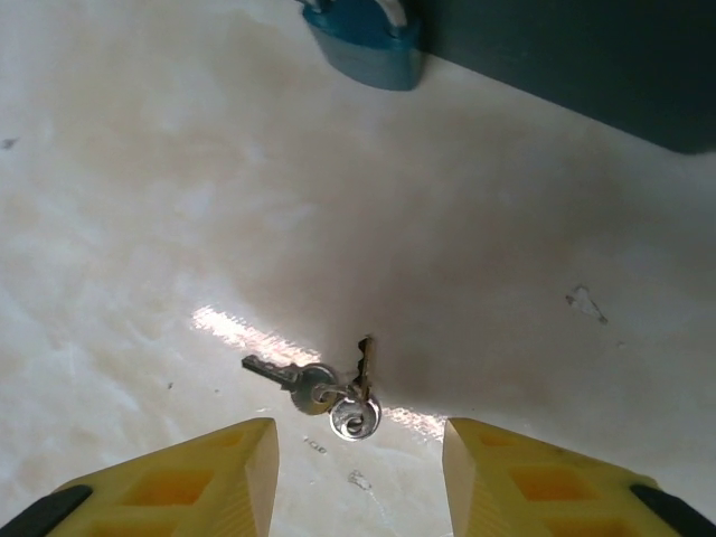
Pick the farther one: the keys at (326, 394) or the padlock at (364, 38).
the keys
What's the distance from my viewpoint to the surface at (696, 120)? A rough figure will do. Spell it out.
eighty-seven millimetres
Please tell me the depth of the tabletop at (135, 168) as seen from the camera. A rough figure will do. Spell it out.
one hundred thirty-one millimetres
